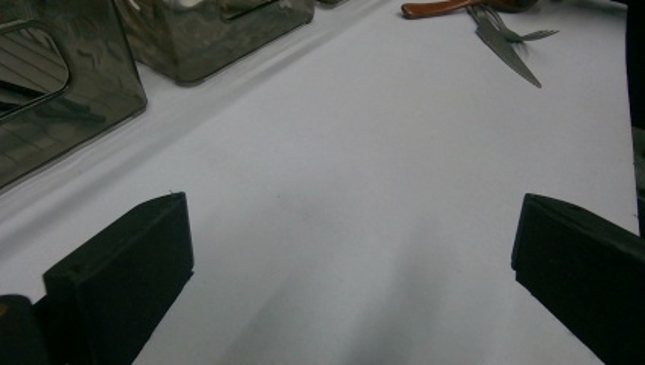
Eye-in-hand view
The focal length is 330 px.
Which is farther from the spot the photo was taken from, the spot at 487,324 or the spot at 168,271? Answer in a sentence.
Of the pair the spot at 487,324 and the spot at 168,271, the one farther out is the spot at 487,324.
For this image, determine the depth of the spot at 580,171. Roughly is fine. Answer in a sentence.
In camera coordinates, the spot at 580,171 has a depth of 202 millimetres.
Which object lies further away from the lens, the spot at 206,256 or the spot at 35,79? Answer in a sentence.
Of the spot at 206,256 and the spot at 35,79, the camera is farther from the spot at 35,79.
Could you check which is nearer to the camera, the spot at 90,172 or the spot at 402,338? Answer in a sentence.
Of the two, the spot at 90,172 and the spot at 402,338, the one nearest the camera is the spot at 402,338.
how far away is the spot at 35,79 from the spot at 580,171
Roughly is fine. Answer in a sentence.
The distance from the spot at 580,171 to the spot at 35,79 is 334 millimetres.
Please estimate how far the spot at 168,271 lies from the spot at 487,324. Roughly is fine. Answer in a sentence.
Taking depth into account, the spot at 168,271 and the spot at 487,324 are 124 millimetres apart.
